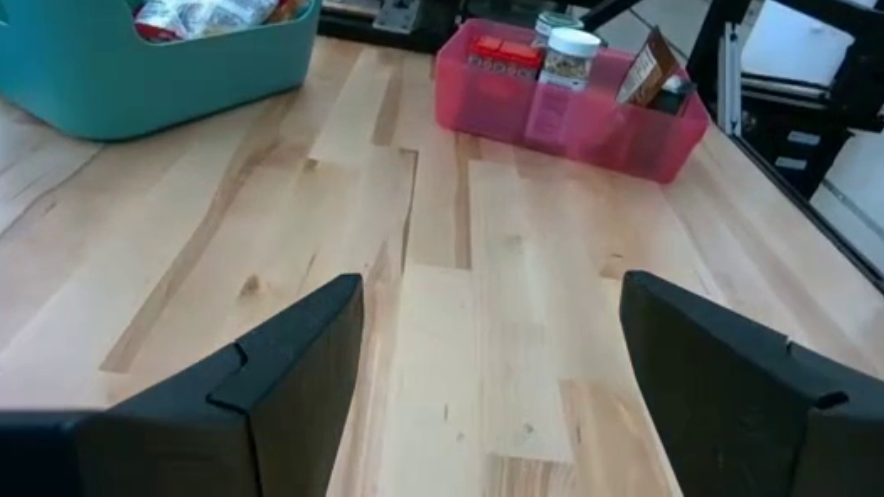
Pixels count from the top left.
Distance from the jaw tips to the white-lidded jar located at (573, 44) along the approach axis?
It's 39.0 centimeters.

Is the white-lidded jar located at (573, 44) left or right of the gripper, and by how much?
Just about 9.8 centimeters right.

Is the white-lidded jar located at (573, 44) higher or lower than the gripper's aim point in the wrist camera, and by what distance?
Target offset 2.0 centimeters up.

